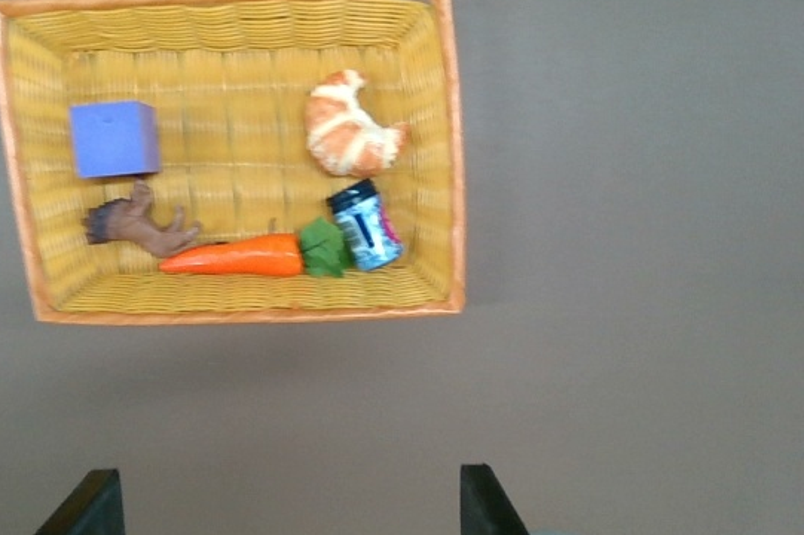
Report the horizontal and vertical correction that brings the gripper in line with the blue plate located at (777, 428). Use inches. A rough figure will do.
No blue plate in this image
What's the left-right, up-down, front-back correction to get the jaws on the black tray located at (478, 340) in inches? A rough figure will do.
Not in the image
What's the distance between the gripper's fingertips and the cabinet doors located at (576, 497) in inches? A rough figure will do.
No cabinet doors in this image
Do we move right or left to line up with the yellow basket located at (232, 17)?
Left
